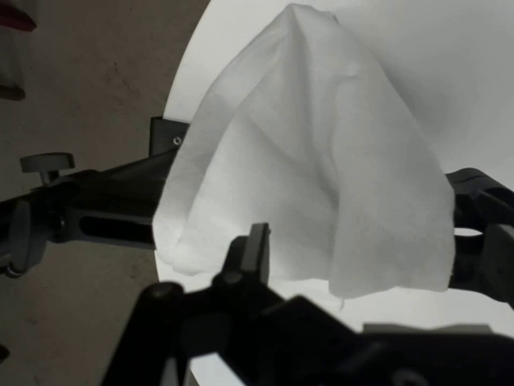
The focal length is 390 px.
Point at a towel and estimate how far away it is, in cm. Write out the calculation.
Pixel: (301, 161)
Endpoints: (188, 130), (444, 173)
Span in pixels = sqrt((444 - 188)^2 + (173 - 130)^2) = 260 px
True span ≈ 13.8 cm
Distance = focal length * true span / span in pixels = 390 * 13.8 / 260 = 20.7 cm
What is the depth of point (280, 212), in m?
0.184
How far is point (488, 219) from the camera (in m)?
0.175
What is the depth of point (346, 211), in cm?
18.0
